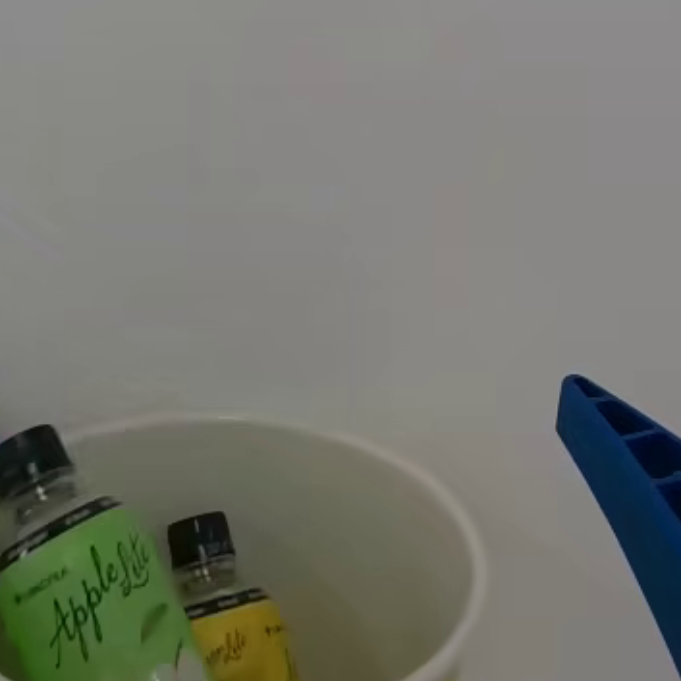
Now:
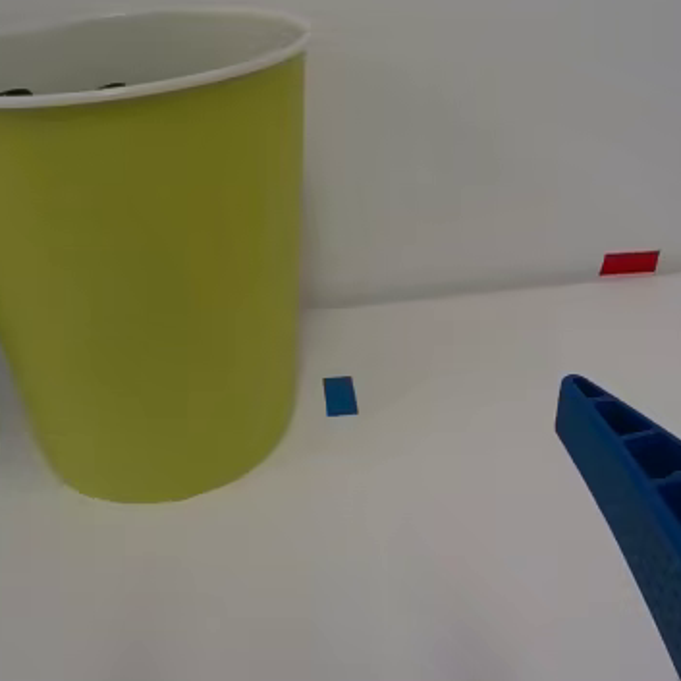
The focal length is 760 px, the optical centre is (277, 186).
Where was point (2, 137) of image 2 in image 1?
out of view
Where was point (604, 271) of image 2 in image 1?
out of view
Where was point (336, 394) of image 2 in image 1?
out of view
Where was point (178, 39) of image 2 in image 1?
[303, 473]
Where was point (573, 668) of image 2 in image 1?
out of view
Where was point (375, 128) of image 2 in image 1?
[536, 613]
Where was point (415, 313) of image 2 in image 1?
out of view
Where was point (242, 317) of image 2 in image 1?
out of view
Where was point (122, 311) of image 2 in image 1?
out of view
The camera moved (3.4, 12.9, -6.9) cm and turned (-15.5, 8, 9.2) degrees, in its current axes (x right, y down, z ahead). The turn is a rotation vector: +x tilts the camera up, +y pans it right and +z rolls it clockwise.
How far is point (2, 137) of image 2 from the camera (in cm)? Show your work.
Same point in image 1: out of view, so can't triangulate
Depth by eye ≈ 30.2 cm
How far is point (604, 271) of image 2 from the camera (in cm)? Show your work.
Same point in image 1: out of view, so can't triangulate
Depth by eye ≈ 58.3 cm
